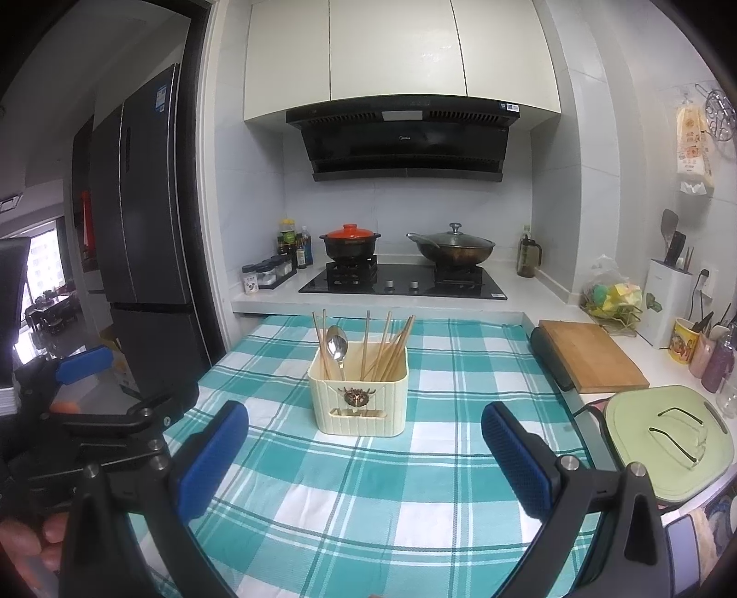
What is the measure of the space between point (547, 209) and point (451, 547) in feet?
3.985

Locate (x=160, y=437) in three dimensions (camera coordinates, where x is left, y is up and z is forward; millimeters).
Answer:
(88, -52, 92)

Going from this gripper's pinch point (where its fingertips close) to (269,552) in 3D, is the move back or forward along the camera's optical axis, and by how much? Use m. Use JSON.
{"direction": "forward", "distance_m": 0.128}

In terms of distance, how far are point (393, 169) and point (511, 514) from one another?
4.117ft

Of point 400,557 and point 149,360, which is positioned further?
point 149,360

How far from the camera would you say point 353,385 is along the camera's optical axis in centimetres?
41.6

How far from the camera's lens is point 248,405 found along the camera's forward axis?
0.537m

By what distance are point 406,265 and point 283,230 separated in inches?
24.55

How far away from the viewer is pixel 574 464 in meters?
0.067

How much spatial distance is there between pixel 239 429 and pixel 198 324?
41.45 inches

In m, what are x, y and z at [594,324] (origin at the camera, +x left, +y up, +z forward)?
(-0.672, -0.018, 0.623)

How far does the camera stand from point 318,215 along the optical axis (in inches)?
53.22

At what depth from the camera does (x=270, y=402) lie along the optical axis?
547 mm

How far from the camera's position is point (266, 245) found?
1.188 m

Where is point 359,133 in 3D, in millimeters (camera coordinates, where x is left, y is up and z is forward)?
(15, 758, 986)

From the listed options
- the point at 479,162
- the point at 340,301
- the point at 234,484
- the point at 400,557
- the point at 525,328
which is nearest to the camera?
the point at 400,557

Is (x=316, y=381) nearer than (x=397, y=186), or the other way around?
(x=316, y=381)

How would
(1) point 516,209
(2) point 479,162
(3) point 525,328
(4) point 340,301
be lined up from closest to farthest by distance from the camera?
(3) point 525,328 < (4) point 340,301 < (2) point 479,162 < (1) point 516,209

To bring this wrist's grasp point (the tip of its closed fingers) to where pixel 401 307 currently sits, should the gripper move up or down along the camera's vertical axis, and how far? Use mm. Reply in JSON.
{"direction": "up", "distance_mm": 69}

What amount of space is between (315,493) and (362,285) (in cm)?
79.9

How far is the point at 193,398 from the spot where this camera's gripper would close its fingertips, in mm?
95

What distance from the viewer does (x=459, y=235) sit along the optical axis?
39.42 inches

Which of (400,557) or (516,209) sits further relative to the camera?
(516,209)

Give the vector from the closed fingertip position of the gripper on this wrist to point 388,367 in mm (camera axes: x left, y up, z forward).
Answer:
(-43, -52, 371)

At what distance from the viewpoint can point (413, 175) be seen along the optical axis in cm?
113.9

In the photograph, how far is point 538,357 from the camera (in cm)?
63.9

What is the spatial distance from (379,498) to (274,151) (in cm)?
141.2
